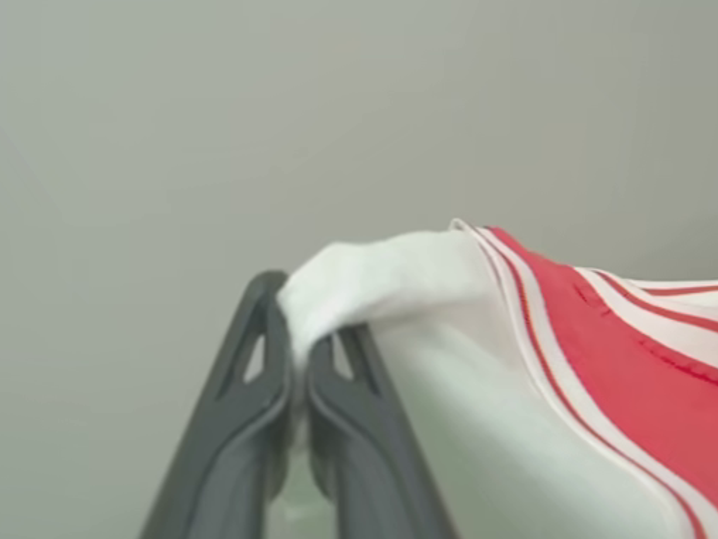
[INFO] which nearer the plain pale wall located at (x=72, y=43) vs pixel (x=208, y=283): The plain pale wall located at (x=72, y=43)
[INFO] deeper object, pixel (x=166, y=334) vs pixel (x=13, y=129): Pixel (x=166, y=334)
[INFO] pixel (x=341, y=118) range from camera: 53.2 centimeters
[INFO] line length the plain pale wall located at (x=72, y=43) to pixel (x=13, y=129): 7.2 centimeters
[INFO] pixel (x=16, y=142) distance from lens: 44.4 centimeters
[INFO] pixel (x=108, y=195) observed depth: 48.1 centimeters
[INFO] pixel (x=231, y=82) depth estimate: 49.1 centimeters
